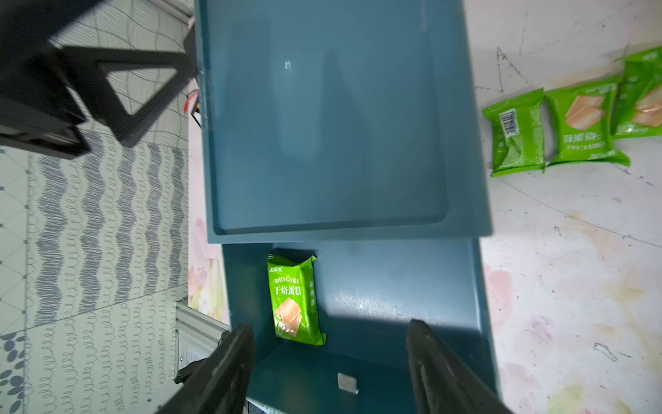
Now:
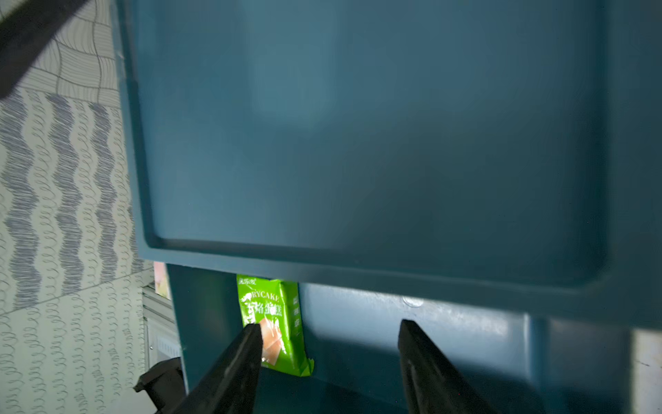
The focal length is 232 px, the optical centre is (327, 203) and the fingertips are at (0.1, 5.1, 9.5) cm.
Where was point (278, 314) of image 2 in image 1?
[298, 294]
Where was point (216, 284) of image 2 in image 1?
[253, 272]
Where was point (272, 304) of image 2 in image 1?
[294, 286]
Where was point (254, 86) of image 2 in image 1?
[284, 132]
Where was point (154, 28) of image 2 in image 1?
[226, 101]
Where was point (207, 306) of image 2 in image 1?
[247, 287]
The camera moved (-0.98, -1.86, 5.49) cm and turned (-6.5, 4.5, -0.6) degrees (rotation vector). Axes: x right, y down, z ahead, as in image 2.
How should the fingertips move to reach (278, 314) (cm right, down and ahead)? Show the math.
Match in image 1: (298, 294)
Lens distortion: small
Without the rotation = (298, 294) rotated by (6.5, -4.5, 0.6) degrees = (280, 265)
Shift in y = 265 − 314 = -49 px
Pixels from centre = 265 − 203 = 62 px
Depth = (focal length × move down − pixels from centre × move ahead) / shift = (232 × (-1.86) − 62 × 5.49) / (-49) = (-431.52 − 340.38) / (-49) = -771.9 / (-49) = 15.8 cm
Right of the camera ≈ -3.4 cm
Down from the camera ≈ 7.1 cm
Offset = (right, down, depth) − fingertips = (-3.4, 7.1, 15.8) − (0.1, 5.1, 9.5) = (-3.5, 2.0, 6.3) cm
Between the fingers? no
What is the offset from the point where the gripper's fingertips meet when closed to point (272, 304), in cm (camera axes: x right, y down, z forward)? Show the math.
Match in image 1: (294, 286)
Lens distortion: small
Without the rotation = (294, 286) rotated by (6.5, -4.5, 0.6) degrees = (276, 258)
Shift in y = 258 − 304 = -46 px
Pixels from centre = 258 − 203 = 55 px
Depth = (focal length × move down − pixels from centre × move ahead) / shift = (232 × (-1.86) − 55 × 5.49) / (-46) = (-431.52 − 301.95) / (-46) = -733.47 / (-46) = 15.9 cm
Right of the camera ≈ -3.8 cm
Down from the camera ≈ 6.5 cm
Offset = (right, down, depth) − fingertips = (-3.8, 6.5, 15.9) − (0.1, 5.1, 9.5) = (-3.9, 1.4, 6.4) cm
Between the fingers? no
